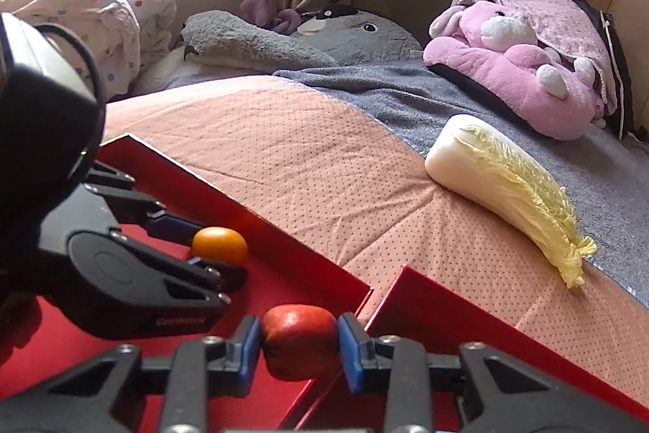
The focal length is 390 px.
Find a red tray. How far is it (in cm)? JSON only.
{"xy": [285, 273], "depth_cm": 27.1}
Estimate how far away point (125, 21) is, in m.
0.681
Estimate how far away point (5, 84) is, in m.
0.067
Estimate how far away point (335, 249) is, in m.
0.308
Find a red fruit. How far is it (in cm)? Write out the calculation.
Pixel: (300, 335)
Edges: (297, 304), (303, 379)
Size in pixels = sqrt((303 - 297)^2 + (379 - 304)^2) = 75 px
Physical size ≈ 2.8 cm
Distance = focal length * physical size / size in pixels = 390 * 2.8 / 75 = 14.6 cm
